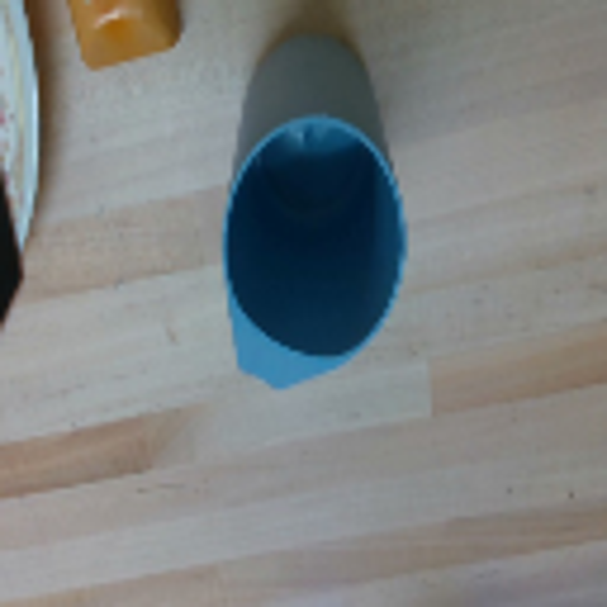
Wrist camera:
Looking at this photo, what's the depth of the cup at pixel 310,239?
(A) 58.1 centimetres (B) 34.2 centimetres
(B) 34.2 centimetres
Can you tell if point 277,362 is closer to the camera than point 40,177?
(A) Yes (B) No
(A) Yes
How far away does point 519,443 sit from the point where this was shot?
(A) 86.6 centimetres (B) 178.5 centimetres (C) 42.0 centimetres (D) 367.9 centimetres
(C) 42.0 centimetres
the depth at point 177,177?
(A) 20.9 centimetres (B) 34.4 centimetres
(B) 34.4 centimetres
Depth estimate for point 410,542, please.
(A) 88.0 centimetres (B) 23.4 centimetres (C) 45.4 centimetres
(C) 45.4 centimetres
